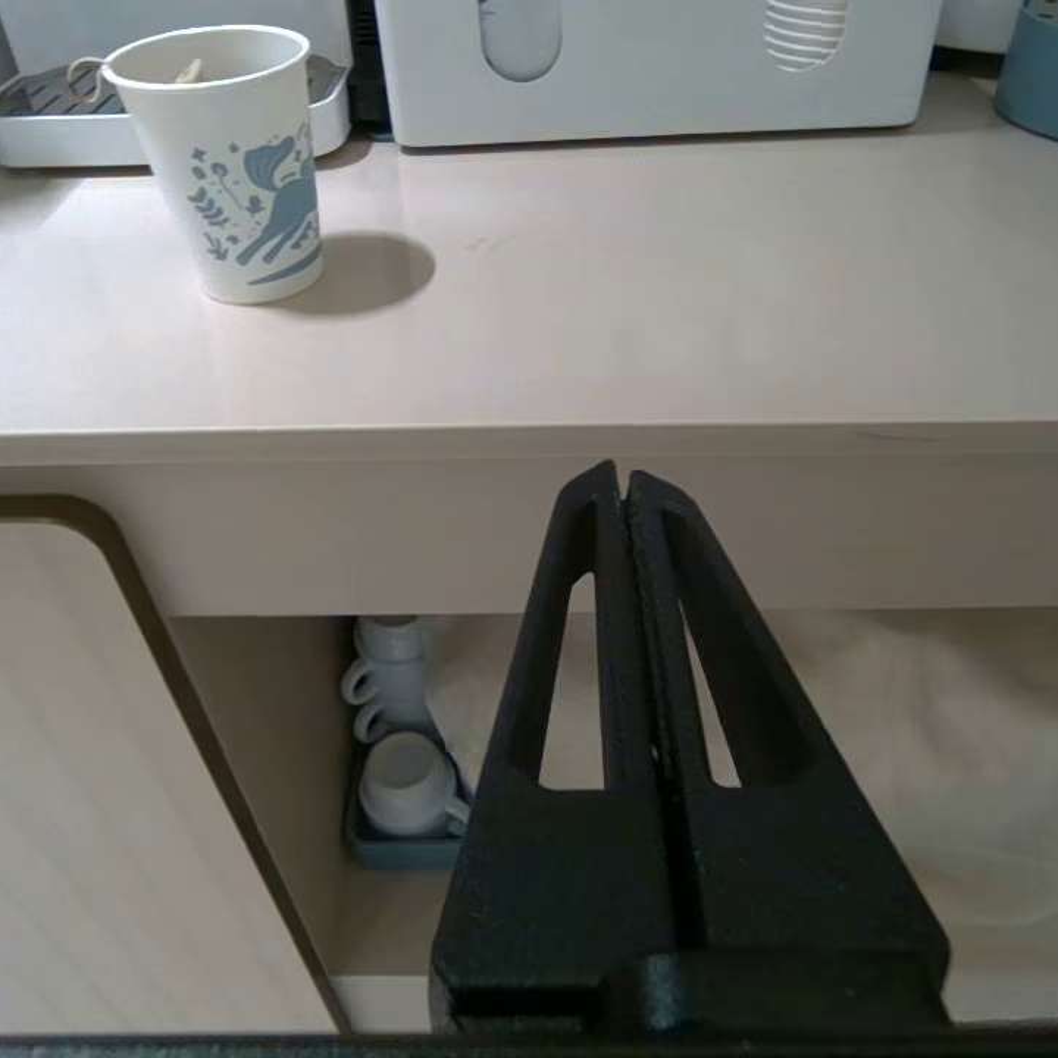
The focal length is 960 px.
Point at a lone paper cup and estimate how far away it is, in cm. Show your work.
Location: (232, 160)
Endpoints: (162, 193), (309, 122)
Size in the image = √((309 − 162)² + (193 − 122)²) = 163 px
Actual size ≈ 6.2 cm
Distance from the camera = focal length × actual size / size in the image = 960 × 6.2 / 163 = 36.5 cm
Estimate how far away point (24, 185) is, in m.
0.499
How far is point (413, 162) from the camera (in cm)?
50.6
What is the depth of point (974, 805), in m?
0.655
